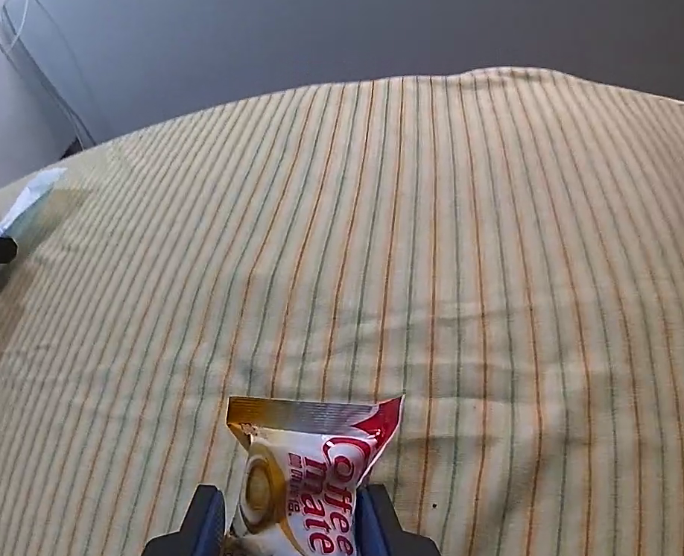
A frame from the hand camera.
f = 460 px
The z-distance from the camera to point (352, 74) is 0.64 meters.
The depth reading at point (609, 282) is 0.16 meters.
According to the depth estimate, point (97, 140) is 0.77 meters from the camera.
